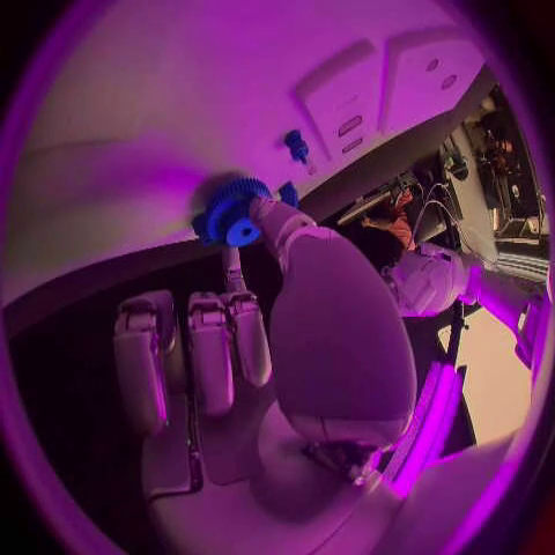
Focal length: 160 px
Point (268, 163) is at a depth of 0.122m.
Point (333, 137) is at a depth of 0.107m.
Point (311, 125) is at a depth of 0.095m.
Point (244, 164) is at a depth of 0.109m.
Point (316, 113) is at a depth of 0.078m.
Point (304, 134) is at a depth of 0.103m.
